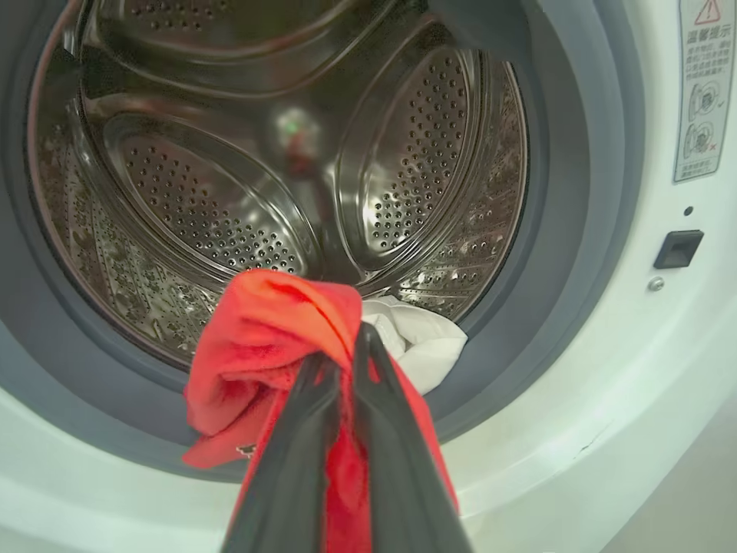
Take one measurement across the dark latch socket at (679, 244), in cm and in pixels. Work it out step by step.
True size ≈ 2.2 cm
Edge pixels: (668, 269), (687, 230)
Size in the image = sqrt((687 - 668)^2 + (269 - 230)^2) = 43 px
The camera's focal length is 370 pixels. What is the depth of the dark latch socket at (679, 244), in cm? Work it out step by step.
Depth = focal length * true size / size in the image = 370 * 2.2 / 43 = 18.9 cm
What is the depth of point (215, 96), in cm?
42.7
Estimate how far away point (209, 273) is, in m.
0.531
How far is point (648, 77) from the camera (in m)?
0.141
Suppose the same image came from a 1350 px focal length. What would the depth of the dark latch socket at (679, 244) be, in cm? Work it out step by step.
Depth = focal length * true size / size in the image = 1350 * 2.2 / 43 = 69.1 cm
